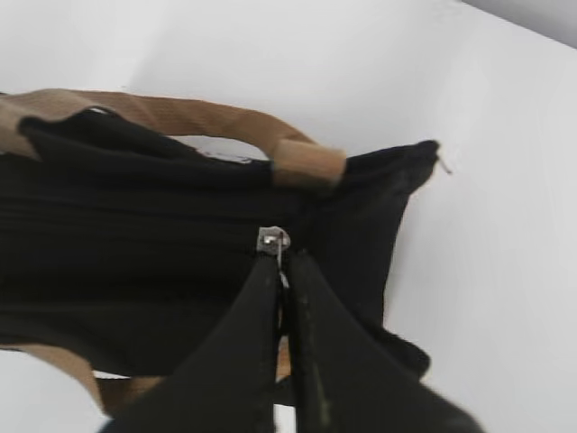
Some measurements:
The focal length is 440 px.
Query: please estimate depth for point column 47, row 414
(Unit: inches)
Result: 13.5 inches.
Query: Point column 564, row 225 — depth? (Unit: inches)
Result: 12.2 inches.
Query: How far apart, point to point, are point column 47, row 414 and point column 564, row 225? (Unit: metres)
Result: 0.408 metres.
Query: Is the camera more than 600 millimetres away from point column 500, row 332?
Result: No.
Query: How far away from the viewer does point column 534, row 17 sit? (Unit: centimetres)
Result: 32.6 centimetres.
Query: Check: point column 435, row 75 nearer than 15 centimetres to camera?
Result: No.
